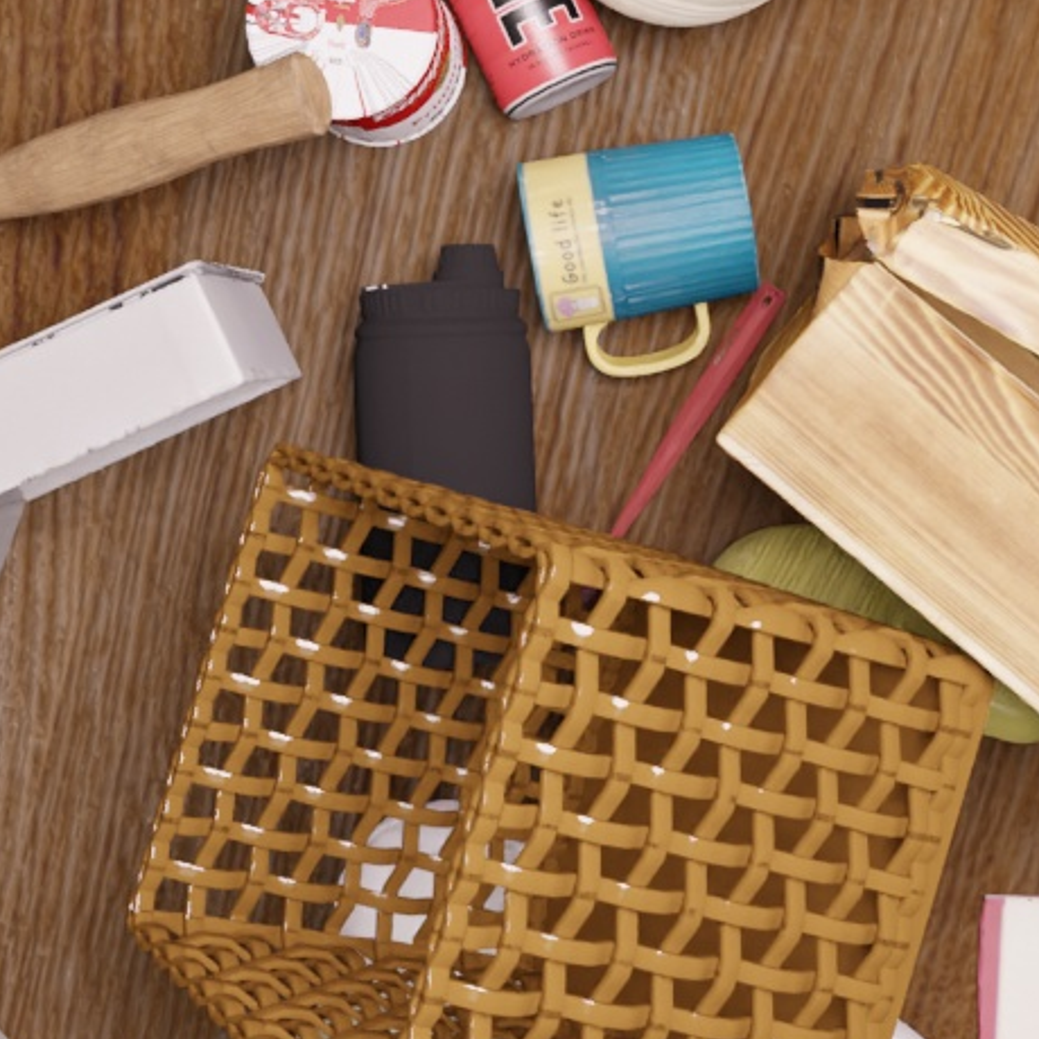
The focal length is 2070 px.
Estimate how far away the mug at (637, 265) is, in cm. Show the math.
Edge pixels: (620, 147), (657, 374)
Actual span parallel to the image plane ≈ 11.2 cm
Span in the image = √((657 − 620)² + (374 − 147)²) = 230 px
Depth = focal length × actual span ÷ span in the image = 2070 × 11.2 ÷ 230 = 100.8 cm
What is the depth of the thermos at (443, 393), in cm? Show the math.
Edge pixels: (451, 243), (451, 490)
Actual span parallel to the image plane ≈ 12.0 cm
Span in the image = 490 − 243 = 247 px
Depth = focal length × actual span ÷ span in the image = 2070 × 12.0 ÷ 247 = 100.6 cm
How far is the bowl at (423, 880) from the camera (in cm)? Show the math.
Edge pixels: (339, 932), (523, 843)
Actual span parallel to the image plane ≈ 10.2 cm
Span in the image = √((523 − 339)² + (932 − 843)²) = 204 px
Depth = focal length × actual span ÷ span in the image = 2070 × 10.2 ÷ 204 = 103.5 cm
